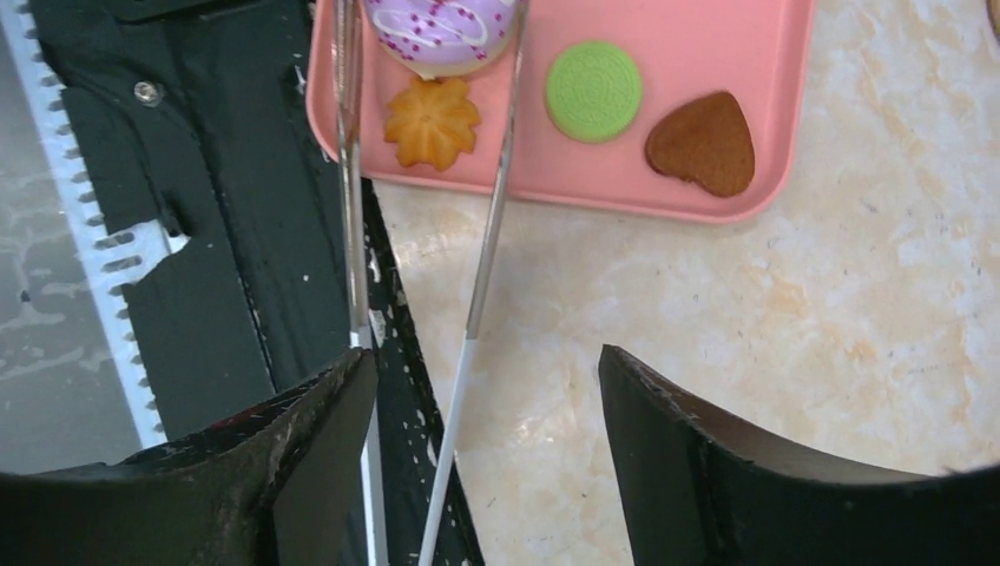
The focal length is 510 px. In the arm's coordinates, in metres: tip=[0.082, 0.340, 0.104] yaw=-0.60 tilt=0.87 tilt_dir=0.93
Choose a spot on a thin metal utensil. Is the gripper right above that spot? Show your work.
Thin metal utensil: at (446, 459)
Spot straight below the gripper: (479, 330)
Error right in the picture: about -0.015 m
Error up in the picture: about -0.061 m
Picture right, in the arm's axes = (cos(yaw), sin(yaw)) = (cos(-0.60), sin(-0.60)) = (0.825, -0.565)
Picture up, in the arm's axes = (-sin(yaw), cos(yaw)) = (0.565, 0.825)
Move = error right * picture right + error up * picture up = -0.015 * (0.825, -0.565) + (-0.061) * (0.565, 0.825) = (-0.047, -0.042) m
New position = tip + move = (0.082, 0.340) + (-0.047, -0.042) = (0.035, 0.298) m
Length of the move = sqrt((-0.047)^2 + (-0.042)^2) = 0.063 m
Lined up (within 0.02 m)? 0.063 >= 0.02, so no
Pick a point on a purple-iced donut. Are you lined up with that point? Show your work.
Purple-iced donut: at (435, 32)
Spot straight below the gripper: (479, 330)
Error right in the picture: about -0.019 m
Error up in the picture: about 0.122 m
Picture right, in the arm's axes = (cos(yaw), sin(yaw)) = (cos(-0.60), sin(-0.60)) = (0.825, -0.565)
Picture up, in the arm's axes = (-sin(yaw), cos(yaw)) = (0.565, 0.825)
Move = error right * picture right + error up * picture up = -0.019 * (0.825, -0.565) + 0.122 * (0.565, 0.825) = (0.053, 0.111) m
New position = tip + move = (0.082, 0.340) + (0.053, 0.111) = (0.135, 0.451) m
Length of the move = sqrt(0.053^2 + 0.111^2) = 0.123 m
Lined up (within 0.02 m)? 0.123 >= 0.02, so no
